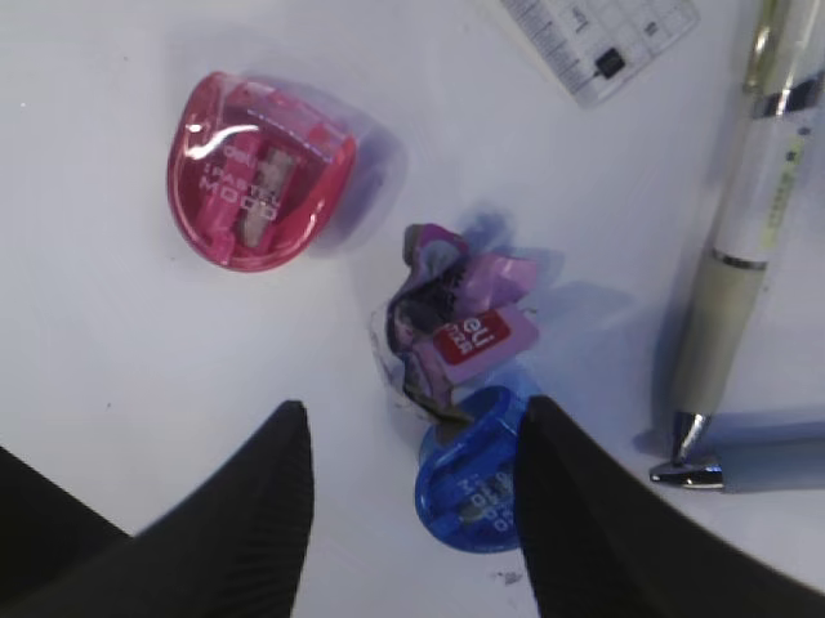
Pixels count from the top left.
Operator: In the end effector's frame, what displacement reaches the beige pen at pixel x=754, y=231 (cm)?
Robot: right: 7.6; up: 2.6; forward: 3.0
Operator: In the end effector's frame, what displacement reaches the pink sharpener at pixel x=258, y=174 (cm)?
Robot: left: 3.2; up: 3.8; forward: 3.6
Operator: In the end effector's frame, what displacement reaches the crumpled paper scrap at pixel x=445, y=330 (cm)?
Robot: right: 0.8; up: 0.8; forward: 1.9
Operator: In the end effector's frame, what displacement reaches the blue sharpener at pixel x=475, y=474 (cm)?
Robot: right: 1.7; down: 3.4; forward: 2.3
